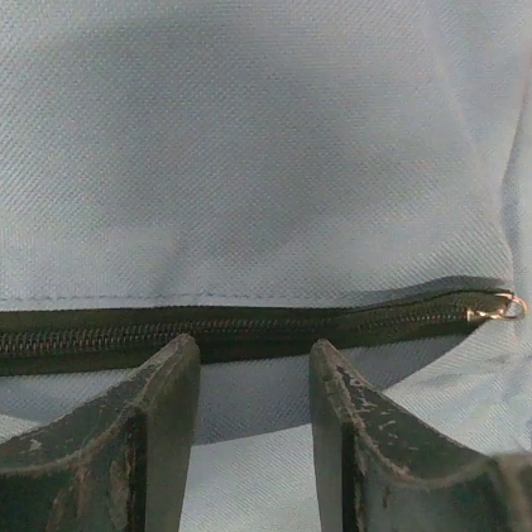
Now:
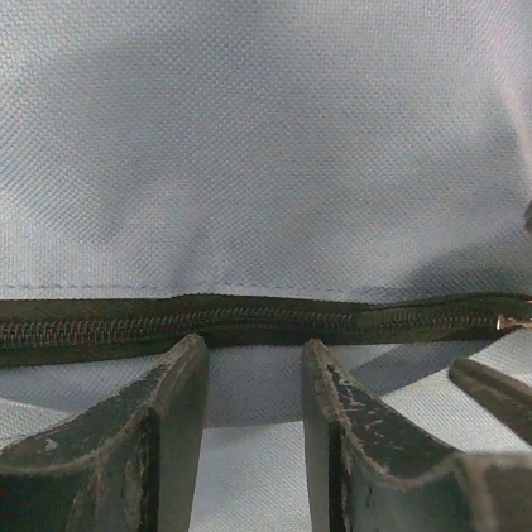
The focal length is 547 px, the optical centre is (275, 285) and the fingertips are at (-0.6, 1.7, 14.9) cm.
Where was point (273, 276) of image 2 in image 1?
[253, 285]
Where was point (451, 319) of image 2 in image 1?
[423, 316]
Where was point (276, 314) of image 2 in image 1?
[257, 322]
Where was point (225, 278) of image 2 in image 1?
[207, 289]
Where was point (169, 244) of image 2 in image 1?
[152, 255]
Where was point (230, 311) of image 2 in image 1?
[211, 322]
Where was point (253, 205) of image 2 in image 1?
[231, 215]
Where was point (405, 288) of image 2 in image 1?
[380, 291]
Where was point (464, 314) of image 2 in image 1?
[435, 311]
